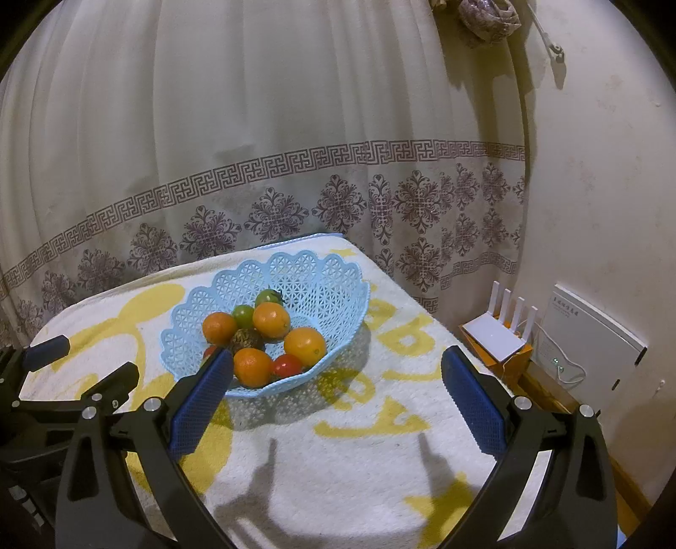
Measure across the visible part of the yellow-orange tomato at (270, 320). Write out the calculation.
Real size: about 3.5 cm
Edges: (259, 332), (283, 308)
Apparent size = sqrt((283 - 259)^2 + (332 - 308)^2) = 34 px
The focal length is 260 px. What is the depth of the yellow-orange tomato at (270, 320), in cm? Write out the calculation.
Depth = focal length * real size / apparent size = 260 * 3.5 / 34 = 26.8 cm
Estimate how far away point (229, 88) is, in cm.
40.0
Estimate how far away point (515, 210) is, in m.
0.679
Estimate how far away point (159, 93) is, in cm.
34.0
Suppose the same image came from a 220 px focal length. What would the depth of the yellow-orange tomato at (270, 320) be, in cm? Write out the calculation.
Depth = focal length * real size / apparent size = 220 * 3.5 / 34 = 22.6 cm
